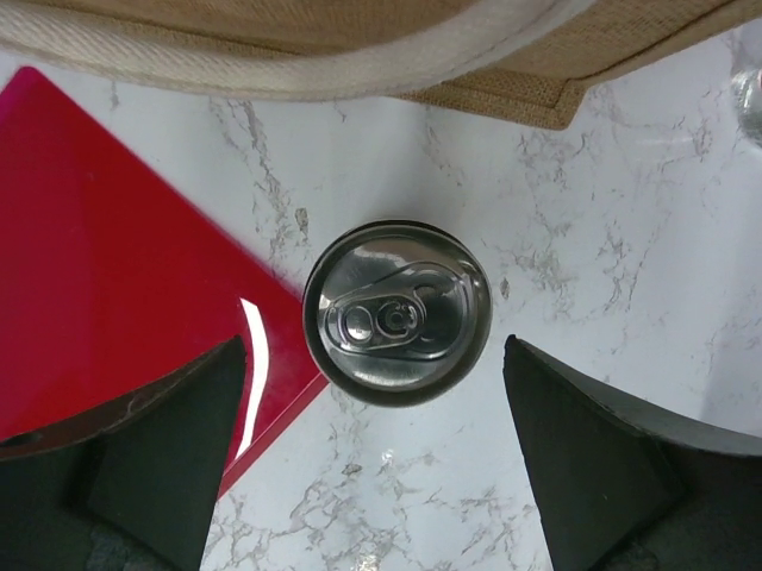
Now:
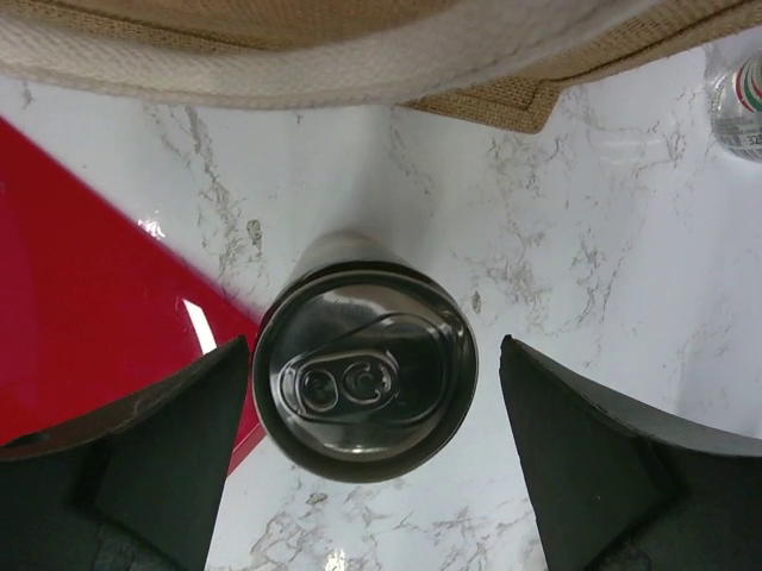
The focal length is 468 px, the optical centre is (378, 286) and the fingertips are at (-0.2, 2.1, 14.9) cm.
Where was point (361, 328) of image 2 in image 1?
[393, 274]
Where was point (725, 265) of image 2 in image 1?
[755, 258]
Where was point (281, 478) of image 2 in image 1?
[320, 448]
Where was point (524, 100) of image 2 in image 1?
[551, 99]
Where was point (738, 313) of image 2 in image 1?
out of view
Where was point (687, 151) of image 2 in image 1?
[714, 146]
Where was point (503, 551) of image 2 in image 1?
[529, 533]
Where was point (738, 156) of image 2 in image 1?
out of view
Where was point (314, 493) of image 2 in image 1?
[350, 464]
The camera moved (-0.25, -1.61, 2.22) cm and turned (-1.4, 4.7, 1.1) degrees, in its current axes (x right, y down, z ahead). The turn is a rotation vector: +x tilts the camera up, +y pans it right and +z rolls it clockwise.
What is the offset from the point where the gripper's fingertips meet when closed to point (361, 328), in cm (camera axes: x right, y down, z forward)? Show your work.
Match in image 1: (393, 274)
Lens distortion: small
Corrected for the turn = (393, 274) rotated by (1.4, -4.7, -1.1) degrees = (354, 263)
Parallax in y = 263 - 328 = -65 px
Pixels from centre = 263 - 286 = -23 px
Depth = (focal length * move down - pixels from centre * move ahead) / parallax = (468 * (-1.61) - (-23) * 2.22) / (-65) = (-753.48 - (-51.06)) / (-65) = -702.42 / (-65) = 10.8 cm
Right of the camera = (x - centre x) * depth / focal length = (361 - 378) * 10.8 / 468 = -0.4 cm
Down from the camera = (y - centre y) * depth / focal length = (328 - 286) * 10.8 / 468 = 1.0 cm
Offset = (right, down, depth) - fingertips = (-0.4, 1.0, 10.8) - (-0.2, 2.1, 14.9) = (-0.2, -1.1, -4.1) cm
Would closing now pinch that exact spot? no
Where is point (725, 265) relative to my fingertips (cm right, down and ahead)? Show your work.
Match in image 1: (755, 258)
Lens distortion: small
Corrected for the turn = (755, 258) rotated by (1.4, -4.7, -1.1) degrees = (695, 242)
Parallax in x = 695 - 725 = -30 px
Pixels from centre = 695 - 378 = 317 px
Depth = (focal length * move right - pixels from centre * move ahead) / parallax = (468 * (-0.25) - 317 * 2.22) / (-30) = (-117 - 703.74) / (-30) = -820.74 / (-30) = 27.4 cm
Right of the camera: about 20.6 cm
Down from the camera: about -1.2 cm
Offset = (right, down, depth) - fingertips = (20.6, -1.2, 27.4) - (-0.2, 2.1, 14.9) = (20.8, -3.3, 12.5) cm
Would closing now pinch that exact spot? no
